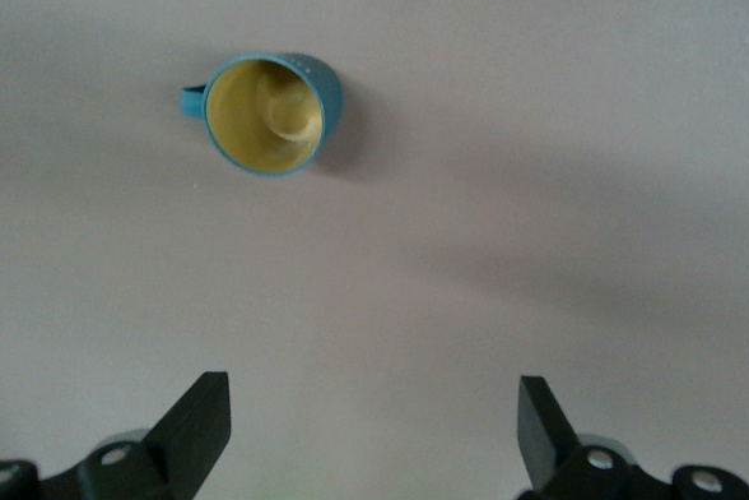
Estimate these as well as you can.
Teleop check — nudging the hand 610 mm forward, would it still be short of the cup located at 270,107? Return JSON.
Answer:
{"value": false}
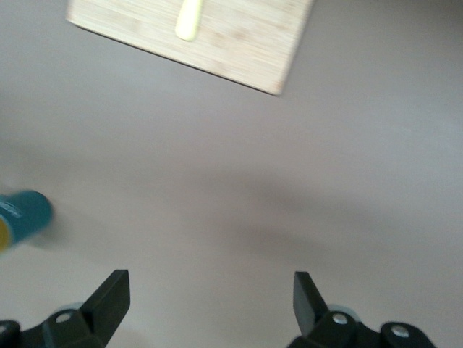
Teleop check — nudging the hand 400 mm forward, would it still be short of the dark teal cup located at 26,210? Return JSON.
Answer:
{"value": false}
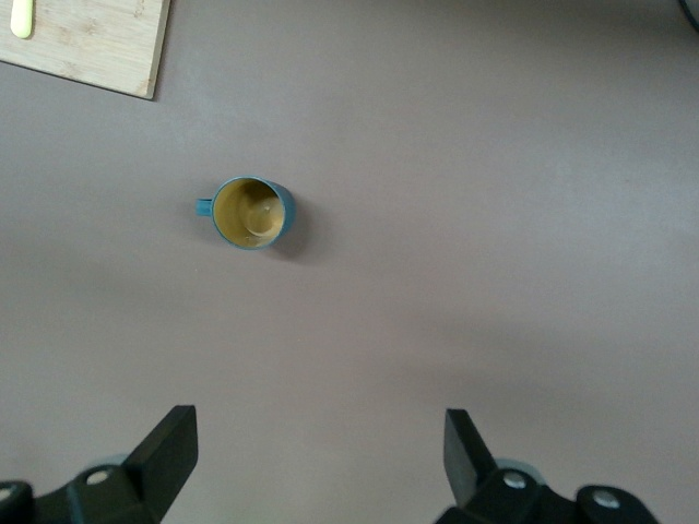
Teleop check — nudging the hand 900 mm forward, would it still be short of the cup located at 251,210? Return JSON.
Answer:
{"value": false}
